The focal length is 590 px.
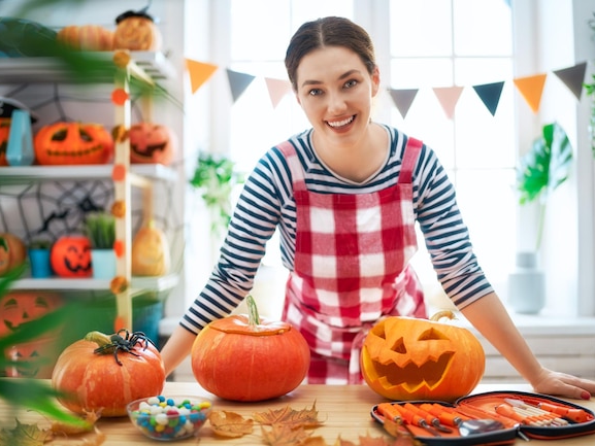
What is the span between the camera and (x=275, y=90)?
2.30 meters

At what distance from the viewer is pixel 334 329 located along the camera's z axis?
4.54 ft

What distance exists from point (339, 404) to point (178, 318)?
60.0 inches

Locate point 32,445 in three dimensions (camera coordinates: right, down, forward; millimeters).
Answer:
(-301, 253, 669)

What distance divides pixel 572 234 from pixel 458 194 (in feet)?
1.72

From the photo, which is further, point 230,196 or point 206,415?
point 230,196

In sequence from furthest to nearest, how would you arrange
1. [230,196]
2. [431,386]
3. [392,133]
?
[230,196] → [392,133] → [431,386]

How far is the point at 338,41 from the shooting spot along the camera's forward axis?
1162 millimetres

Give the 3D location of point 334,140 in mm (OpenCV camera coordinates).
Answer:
(74, -164, 1175)

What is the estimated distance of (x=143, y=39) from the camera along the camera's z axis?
2.13 metres

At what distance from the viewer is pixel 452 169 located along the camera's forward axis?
2661 mm

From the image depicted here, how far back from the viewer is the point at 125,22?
2143mm

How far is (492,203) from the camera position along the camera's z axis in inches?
104

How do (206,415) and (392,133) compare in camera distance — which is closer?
(206,415)

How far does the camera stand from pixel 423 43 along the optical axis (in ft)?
8.76

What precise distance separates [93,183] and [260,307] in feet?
2.79

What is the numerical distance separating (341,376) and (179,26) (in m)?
1.59

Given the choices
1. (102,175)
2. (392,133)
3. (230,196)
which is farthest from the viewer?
(230,196)

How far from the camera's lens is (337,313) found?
1.37 m

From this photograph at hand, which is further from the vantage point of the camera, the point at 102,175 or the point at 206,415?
the point at 102,175

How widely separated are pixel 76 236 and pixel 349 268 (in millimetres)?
1355

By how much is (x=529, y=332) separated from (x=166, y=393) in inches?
63.5

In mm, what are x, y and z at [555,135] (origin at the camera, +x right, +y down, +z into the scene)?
(1022, -347, 2346)
